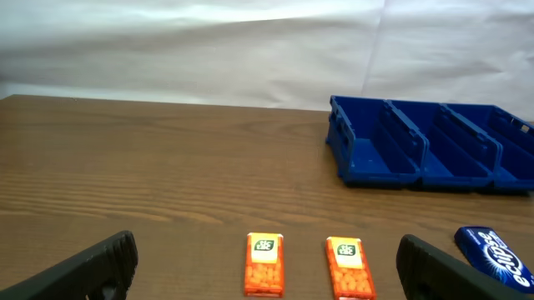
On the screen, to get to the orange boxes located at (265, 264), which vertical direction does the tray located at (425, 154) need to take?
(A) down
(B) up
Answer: A
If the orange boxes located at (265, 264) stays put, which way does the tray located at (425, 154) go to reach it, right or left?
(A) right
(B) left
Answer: B
